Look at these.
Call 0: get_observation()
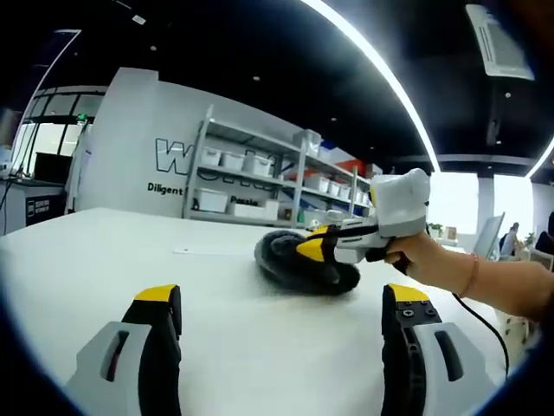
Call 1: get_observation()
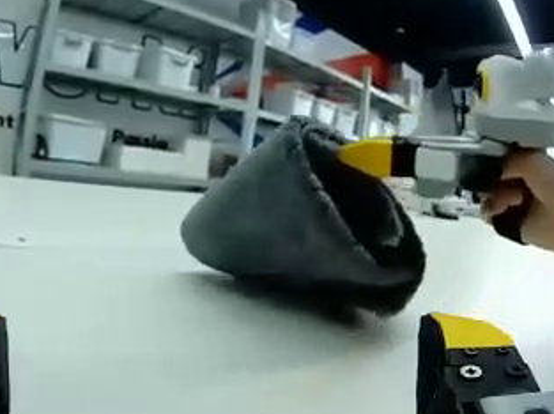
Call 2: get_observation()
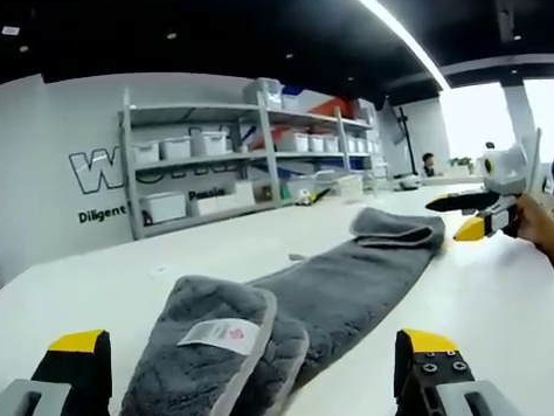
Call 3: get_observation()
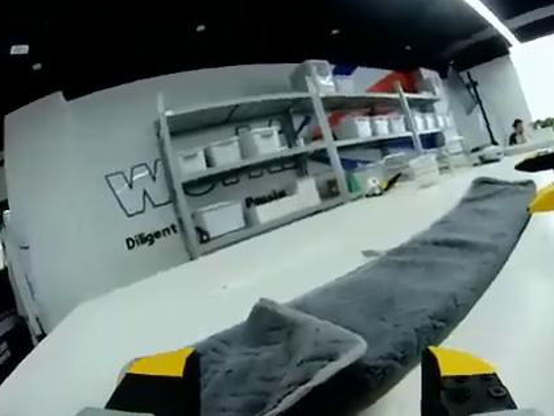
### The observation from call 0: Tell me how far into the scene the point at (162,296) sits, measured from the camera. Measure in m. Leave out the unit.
0.08

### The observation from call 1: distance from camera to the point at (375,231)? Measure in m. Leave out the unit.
0.30

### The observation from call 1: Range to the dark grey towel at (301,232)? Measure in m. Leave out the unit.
0.29

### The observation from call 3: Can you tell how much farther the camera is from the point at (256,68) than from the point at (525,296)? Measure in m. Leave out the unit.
3.08

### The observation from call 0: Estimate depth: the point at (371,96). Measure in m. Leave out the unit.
2.38

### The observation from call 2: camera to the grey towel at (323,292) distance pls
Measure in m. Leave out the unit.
0.24

